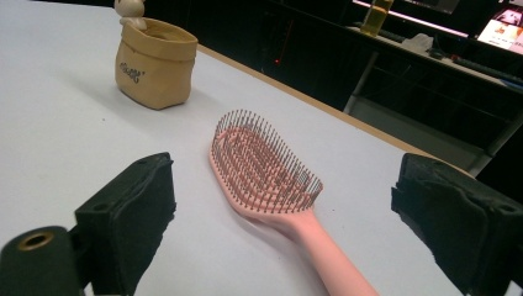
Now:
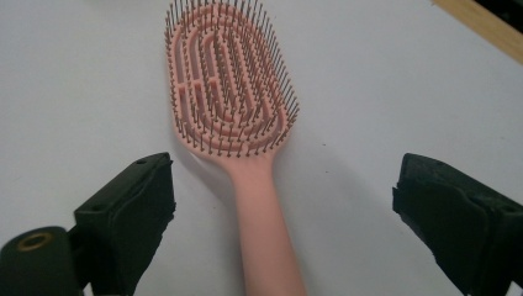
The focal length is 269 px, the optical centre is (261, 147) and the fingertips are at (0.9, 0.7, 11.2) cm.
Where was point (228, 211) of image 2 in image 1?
[291, 260]
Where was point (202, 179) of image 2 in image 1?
[262, 239]
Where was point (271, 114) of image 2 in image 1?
[298, 192]
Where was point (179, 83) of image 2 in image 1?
[226, 175]
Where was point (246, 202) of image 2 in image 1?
[311, 238]
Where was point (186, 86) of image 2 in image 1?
[232, 176]
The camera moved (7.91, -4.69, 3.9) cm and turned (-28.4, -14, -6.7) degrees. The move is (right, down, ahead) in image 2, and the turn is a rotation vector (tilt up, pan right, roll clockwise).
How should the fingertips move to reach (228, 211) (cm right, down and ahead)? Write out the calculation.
Same point in image 1: (291, 260)
Lens distortion: small
With the camera's turn undone = (291, 260) rotated by (28.4, 14, 6.7) degrees = (351, 129)
Parallax in x = 351 - 228 = 123 px
Pixels from centre = 351 - 261 = 90 px
Depth = (focal length · move right - pixels from centre · move ahead) / parallax = (269 · 7.91 - 90 · 3.9) / 123 = (2127.79 - 351) / 123 = 1776.79 / 123 = 14.4 cm
Right of the camera = (x - centre x) · depth / focal length = (228 - 261) · 14.4 / 269 = -1.8 cm
Down from the camera = (y - centre y) · depth / focal length = (211 - 147) · 14.4 / 269 = 3.4 cm
From the fingertips = (right, down, depth) - fingertips = (-1.8, 3.4, 14.4) - (0.9, 0.7, 11.2) = (-2.7, 2.7, 3.2) cm
Between the fingers? no
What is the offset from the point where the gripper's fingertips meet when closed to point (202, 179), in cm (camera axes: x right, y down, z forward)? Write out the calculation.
Same point in image 1: (262, 239)
Lens distortion: small
With the camera's turn undone = (262, 239) rotated by (28.4, 14, 6.7) degrees = (326, 106)
Parallax in x = 326 - 202 = 124 px
Pixels from centre = 326 - 261 = 65 px
Depth = (focal length · move right - pixels from centre · move ahead) / parallax = (269 · 7.91 - 65 · 3.9) / 124 = (2127.79 - 253.5) / 124 = 1874.29 / 124 = 15.1 cm
Right of the camera = (x - centre x) · depth / focal length = (202 - 261) · 15.1 / 269 = -3.3 cm
Down from the camera = (y - centre y) · depth / focal length = (179 - 147) · 15.1 / 269 = 1.8 cm
From the fingertips = (right, down, depth) - fingertips = (-3.3, 1.8, 15.1) - (0.9, 0.7, 11.2) = (-4.2, 1.1, 3.9) cm
Between the fingers? no
